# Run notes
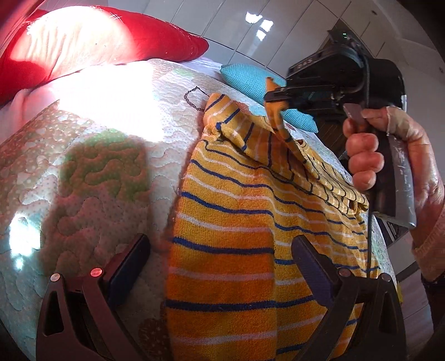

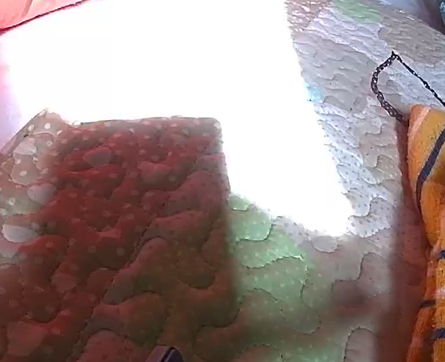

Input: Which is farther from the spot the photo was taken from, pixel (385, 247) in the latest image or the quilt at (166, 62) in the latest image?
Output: quilt at (166, 62) in the latest image
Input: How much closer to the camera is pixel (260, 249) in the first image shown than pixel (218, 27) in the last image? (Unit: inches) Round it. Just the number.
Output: 9
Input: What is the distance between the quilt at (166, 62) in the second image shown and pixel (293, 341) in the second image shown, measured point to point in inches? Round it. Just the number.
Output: 8
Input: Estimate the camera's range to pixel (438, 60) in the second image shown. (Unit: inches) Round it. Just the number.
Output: 16
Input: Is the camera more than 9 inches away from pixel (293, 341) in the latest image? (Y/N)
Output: N
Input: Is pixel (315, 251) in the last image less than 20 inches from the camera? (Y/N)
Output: Y
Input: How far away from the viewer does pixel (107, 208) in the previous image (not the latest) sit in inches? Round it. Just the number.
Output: 4
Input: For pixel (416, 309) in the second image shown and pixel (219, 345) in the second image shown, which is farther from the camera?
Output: pixel (416, 309) in the second image shown
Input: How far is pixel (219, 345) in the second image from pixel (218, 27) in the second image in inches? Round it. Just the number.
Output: 11
